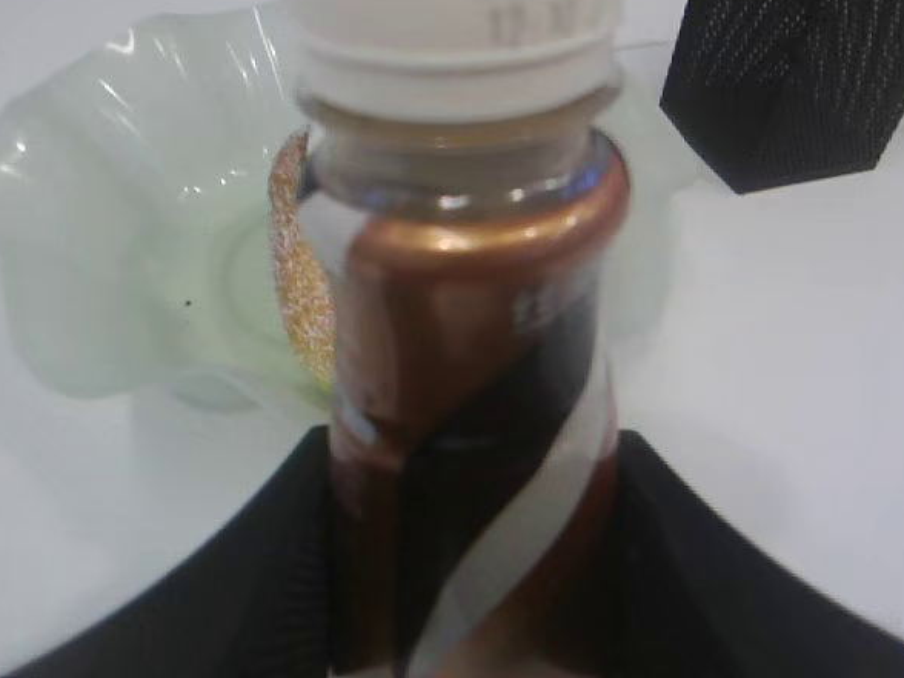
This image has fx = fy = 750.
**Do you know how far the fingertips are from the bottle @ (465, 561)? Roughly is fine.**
About 3 centimeters from the bottle @ (465, 561).

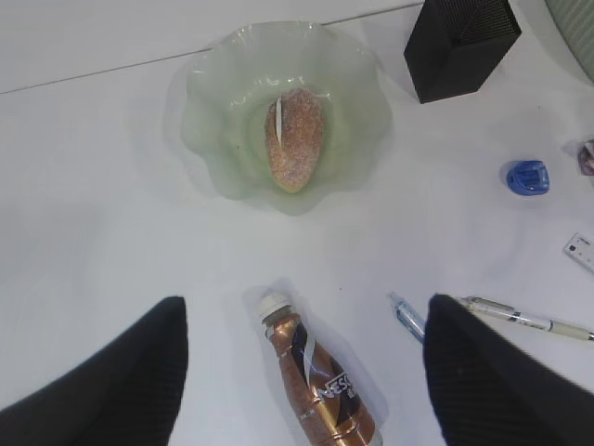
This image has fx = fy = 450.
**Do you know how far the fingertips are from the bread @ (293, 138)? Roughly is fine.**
About 35 centimeters from the bread @ (293, 138).

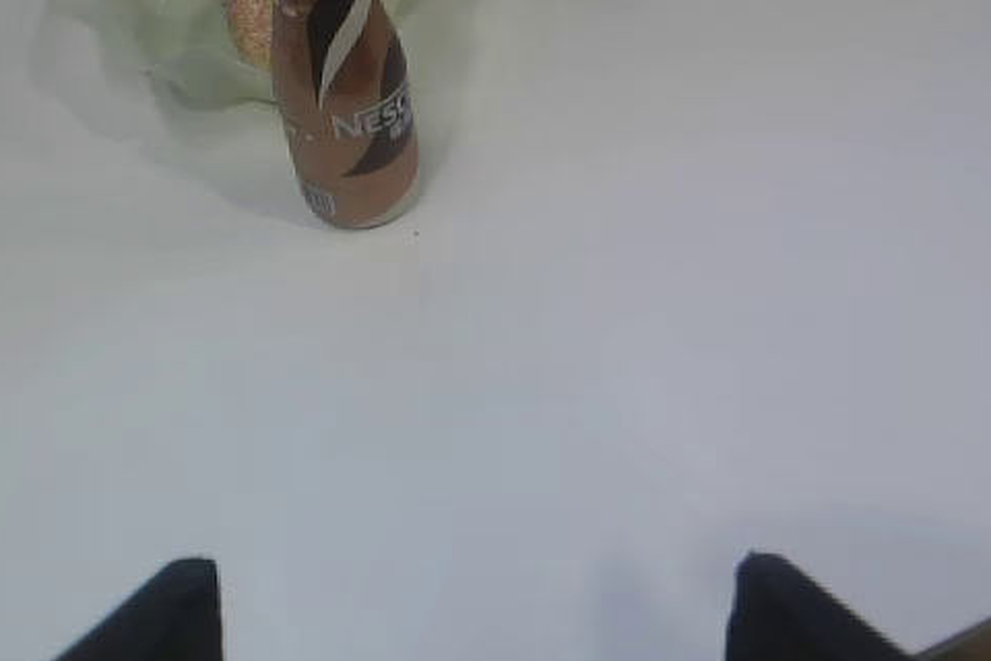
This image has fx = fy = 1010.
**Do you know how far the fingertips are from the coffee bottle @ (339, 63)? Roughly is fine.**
About 32 centimeters from the coffee bottle @ (339, 63).

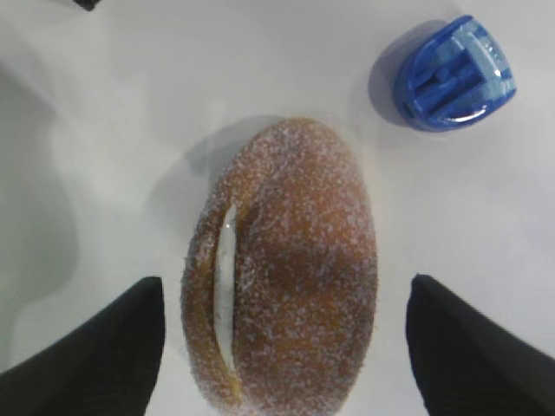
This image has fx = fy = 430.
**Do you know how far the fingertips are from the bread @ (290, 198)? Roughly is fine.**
About 3 centimeters from the bread @ (290, 198).

